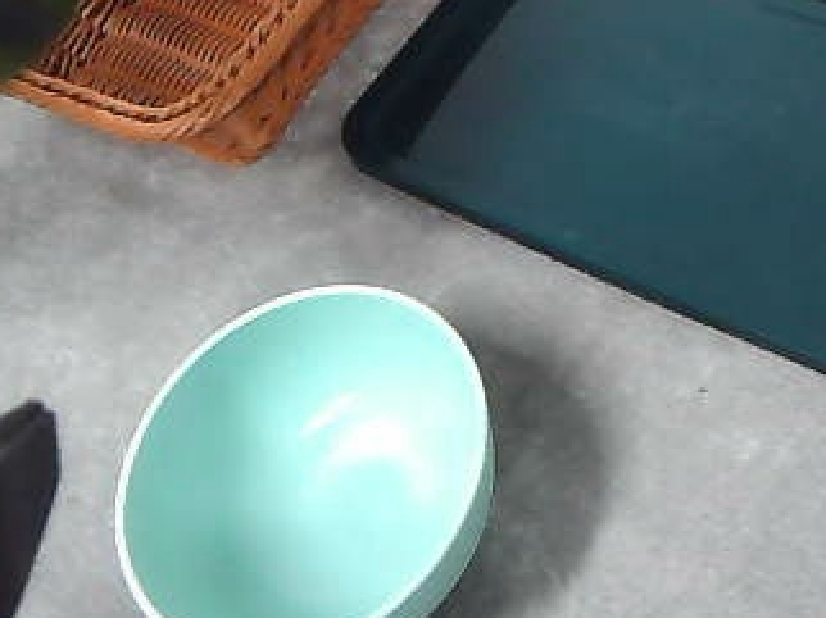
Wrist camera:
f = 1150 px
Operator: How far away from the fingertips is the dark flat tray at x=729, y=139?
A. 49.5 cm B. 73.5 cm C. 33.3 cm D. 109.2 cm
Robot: C
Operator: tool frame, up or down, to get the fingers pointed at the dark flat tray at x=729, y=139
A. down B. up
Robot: A
